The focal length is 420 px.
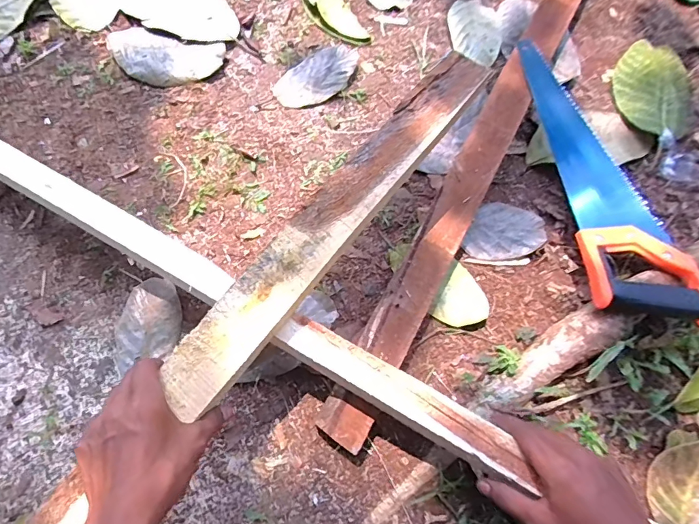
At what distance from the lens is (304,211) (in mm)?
433

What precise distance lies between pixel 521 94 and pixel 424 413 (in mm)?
491

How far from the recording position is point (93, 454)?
1.050 feet

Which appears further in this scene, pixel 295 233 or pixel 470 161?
pixel 470 161

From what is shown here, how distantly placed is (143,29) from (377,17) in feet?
1.316

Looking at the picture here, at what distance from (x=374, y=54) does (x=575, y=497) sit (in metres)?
0.659

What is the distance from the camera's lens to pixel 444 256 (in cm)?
55.3

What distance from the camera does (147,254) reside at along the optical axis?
1.485 feet

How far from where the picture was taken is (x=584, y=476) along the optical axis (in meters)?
0.383

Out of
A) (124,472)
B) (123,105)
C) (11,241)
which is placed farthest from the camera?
(123,105)

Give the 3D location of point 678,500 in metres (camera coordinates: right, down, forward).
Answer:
(0.394, 0.288, 0.554)

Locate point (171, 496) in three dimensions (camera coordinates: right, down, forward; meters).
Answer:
(-0.142, 0.186, 0.323)

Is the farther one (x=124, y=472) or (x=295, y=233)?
(x=295, y=233)

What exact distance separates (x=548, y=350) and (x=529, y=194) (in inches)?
9.48

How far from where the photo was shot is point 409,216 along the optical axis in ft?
1.997

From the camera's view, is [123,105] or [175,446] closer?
[175,446]

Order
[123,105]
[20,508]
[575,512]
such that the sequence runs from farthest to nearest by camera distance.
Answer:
[123,105], [20,508], [575,512]

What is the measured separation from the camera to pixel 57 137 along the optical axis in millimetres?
610

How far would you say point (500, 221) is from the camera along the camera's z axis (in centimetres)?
61.4

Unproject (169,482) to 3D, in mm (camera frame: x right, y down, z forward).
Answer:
(-143, 174, 322)

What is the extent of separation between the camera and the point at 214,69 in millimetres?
668

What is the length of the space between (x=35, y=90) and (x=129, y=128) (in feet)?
0.602

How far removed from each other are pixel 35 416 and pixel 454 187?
1.956ft
